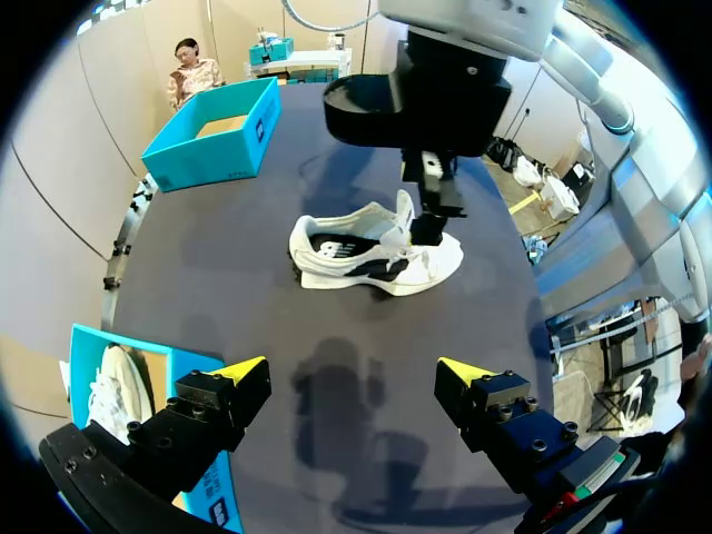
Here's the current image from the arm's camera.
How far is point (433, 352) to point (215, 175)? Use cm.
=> 59.8 cm
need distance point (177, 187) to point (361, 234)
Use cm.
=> 51.0 cm
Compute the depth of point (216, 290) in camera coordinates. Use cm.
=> 37.1 cm
